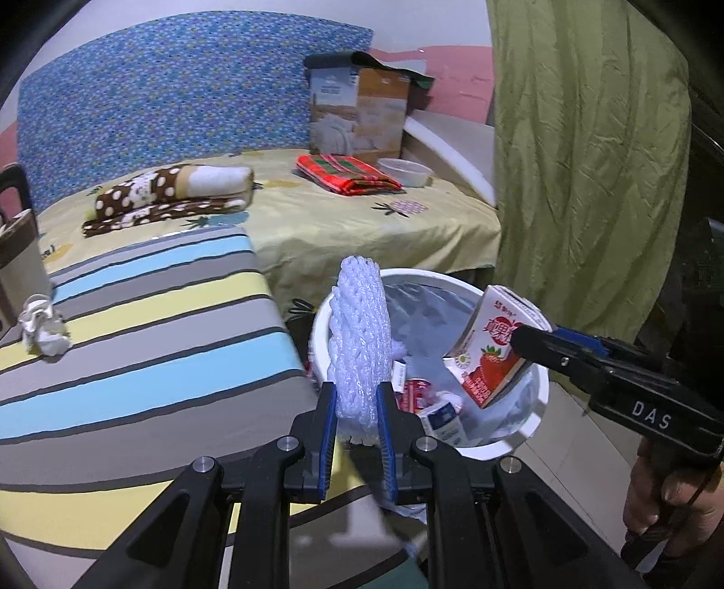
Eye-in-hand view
[request] Give me the range from the camera to point 546,465. In cm, please. A rough figure will do. Reply in plain English.
[reply] Relative to the camera, point 546,465 sits at a depth of 65 centimetres.
[request] I want to know how far point 288,94 is from point 383,198. In cm, please. A rough figure will do. Reply in plain English.
[reply] Straight-line distance, point 288,94 to point 383,198: 90 centimetres.
[request] Now find how far point 546,465 is from point 311,292. In cm, please. A rough figure will do. Reply in plain English.
[reply] The straight-line distance between point 311,292 and point 546,465 is 89 centimetres.
[request] If I'm looking through this camera, how far away is point 429,121 in cm? A rough figure will do. Reply in plain English.
[reply] From the lens, point 429,121 is about 103 centimetres away.
